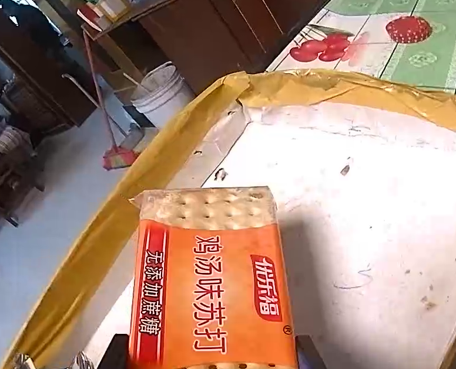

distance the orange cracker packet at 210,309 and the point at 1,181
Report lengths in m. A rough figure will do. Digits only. 3.2
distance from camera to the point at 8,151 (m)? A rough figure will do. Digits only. 2.7
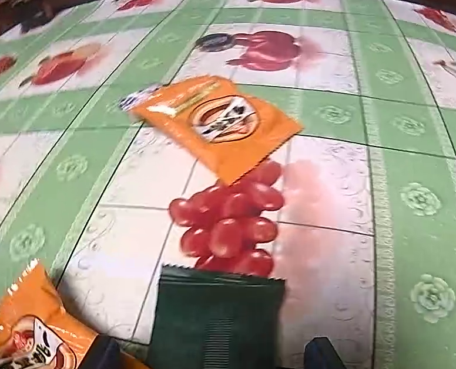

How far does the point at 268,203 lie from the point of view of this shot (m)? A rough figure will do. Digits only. 0.2
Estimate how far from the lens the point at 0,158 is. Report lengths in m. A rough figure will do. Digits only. 0.2
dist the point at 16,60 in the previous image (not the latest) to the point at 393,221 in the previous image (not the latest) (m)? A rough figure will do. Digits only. 3.7
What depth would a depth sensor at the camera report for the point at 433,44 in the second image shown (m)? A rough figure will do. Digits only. 0.3
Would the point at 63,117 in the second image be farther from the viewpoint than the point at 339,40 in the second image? no
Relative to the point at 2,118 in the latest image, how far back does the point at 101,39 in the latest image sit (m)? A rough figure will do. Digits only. 0.1
